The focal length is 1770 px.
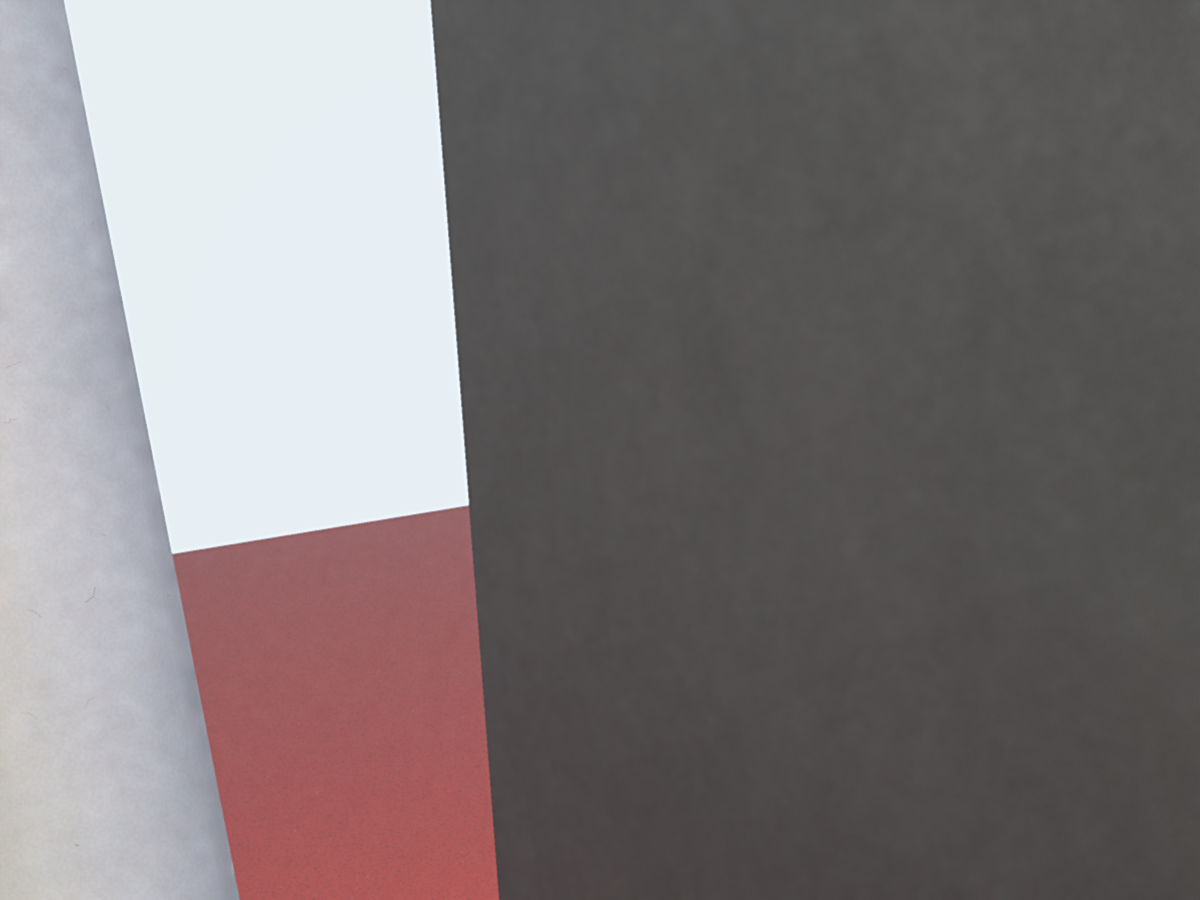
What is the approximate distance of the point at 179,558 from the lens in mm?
5047

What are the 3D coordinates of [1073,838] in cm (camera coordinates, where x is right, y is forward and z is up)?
(14.9, 55.5, -12.2)

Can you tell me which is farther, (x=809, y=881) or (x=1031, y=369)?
(x=809, y=881)

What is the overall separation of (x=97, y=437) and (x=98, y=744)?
62 millimetres

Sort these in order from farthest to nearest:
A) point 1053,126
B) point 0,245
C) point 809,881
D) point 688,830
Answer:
point 688,830
point 809,881
point 1053,126
point 0,245

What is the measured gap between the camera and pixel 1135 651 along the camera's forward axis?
1.703 feet

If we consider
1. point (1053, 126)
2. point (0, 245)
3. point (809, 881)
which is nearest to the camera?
point (0, 245)

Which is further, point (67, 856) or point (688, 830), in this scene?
point (688, 830)

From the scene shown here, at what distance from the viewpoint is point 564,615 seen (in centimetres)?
87.6

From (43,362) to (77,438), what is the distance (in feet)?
0.054

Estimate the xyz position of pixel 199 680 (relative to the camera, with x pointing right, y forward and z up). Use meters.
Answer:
(-0.878, 3.878, -0.505)

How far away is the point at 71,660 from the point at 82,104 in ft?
0.380

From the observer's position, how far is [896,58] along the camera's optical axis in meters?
0.581

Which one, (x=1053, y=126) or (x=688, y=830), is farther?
(x=688, y=830)

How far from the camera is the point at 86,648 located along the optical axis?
0.356m

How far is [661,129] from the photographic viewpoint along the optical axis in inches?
28.52

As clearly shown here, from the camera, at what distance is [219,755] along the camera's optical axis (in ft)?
11.129

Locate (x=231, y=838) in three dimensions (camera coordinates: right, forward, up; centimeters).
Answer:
(-62.1, 298.2, -65.4)

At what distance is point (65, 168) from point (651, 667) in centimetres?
48.5

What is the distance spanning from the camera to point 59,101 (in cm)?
35.9

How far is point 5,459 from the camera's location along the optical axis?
0.349 meters

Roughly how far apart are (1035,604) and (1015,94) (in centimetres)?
15.8

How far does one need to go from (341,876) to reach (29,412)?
256.1 cm
